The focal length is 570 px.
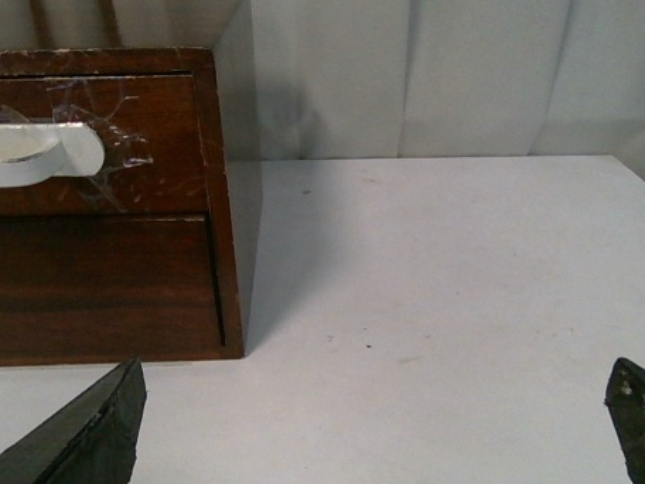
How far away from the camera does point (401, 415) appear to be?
356mm

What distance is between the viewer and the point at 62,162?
0.300m

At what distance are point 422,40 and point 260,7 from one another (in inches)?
6.84

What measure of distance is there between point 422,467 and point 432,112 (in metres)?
0.440

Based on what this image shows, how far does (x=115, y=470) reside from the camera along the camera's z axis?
0.287ft

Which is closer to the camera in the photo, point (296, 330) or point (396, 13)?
point (296, 330)

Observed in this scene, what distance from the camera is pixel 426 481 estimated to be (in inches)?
12.38

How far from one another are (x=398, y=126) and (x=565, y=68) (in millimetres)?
194

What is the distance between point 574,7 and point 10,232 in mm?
569

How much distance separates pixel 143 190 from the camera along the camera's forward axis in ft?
1.052

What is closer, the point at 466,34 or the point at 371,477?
the point at 371,477

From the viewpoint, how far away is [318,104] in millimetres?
644

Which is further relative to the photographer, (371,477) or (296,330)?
(296,330)

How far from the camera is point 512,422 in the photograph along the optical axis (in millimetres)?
350

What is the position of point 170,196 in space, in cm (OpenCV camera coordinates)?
(-8.8, -2.6, 32.4)

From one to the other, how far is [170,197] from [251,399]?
5.54 inches

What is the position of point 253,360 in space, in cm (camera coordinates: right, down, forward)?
(-4.8, 8.4, 39.8)

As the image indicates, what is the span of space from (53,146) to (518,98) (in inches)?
20.54

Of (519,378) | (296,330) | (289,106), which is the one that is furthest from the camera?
(289,106)

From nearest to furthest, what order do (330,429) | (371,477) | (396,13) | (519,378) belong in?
(371,477)
(330,429)
(519,378)
(396,13)

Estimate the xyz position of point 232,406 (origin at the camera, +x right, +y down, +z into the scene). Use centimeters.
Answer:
(-5.8, 10.6, 36.0)

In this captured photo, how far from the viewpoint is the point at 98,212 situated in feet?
1.072

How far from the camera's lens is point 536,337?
1.376 feet
